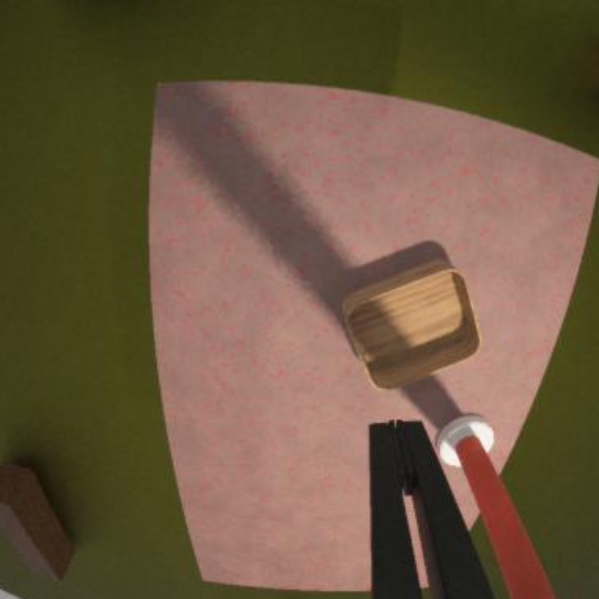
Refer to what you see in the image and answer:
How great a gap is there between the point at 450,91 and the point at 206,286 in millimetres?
1154

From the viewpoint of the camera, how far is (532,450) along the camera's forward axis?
5.327 ft

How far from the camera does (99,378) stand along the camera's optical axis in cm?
156.3

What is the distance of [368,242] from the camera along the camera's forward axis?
0.431m

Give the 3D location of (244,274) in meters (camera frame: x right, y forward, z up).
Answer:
(-0.066, 0.450, 0.030)

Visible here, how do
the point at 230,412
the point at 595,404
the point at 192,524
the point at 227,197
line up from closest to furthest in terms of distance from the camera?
1. the point at 227,197
2. the point at 230,412
3. the point at 192,524
4. the point at 595,404

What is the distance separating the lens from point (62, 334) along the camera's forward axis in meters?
1.496

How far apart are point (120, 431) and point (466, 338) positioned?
1.744m

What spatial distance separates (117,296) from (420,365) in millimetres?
1321

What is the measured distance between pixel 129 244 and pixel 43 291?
0.520 m

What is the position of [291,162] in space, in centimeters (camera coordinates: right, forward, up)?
(-1.1, 40.5, 15.2)

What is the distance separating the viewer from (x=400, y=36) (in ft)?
3.491

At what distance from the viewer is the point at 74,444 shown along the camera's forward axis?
5.645 feet

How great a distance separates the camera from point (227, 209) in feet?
1.395

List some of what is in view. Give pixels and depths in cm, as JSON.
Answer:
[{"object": "tray", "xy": [412, 324], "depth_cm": 45.9}]

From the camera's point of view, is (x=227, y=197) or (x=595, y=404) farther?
(x=595, y=404)

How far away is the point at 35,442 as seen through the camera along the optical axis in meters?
1.747
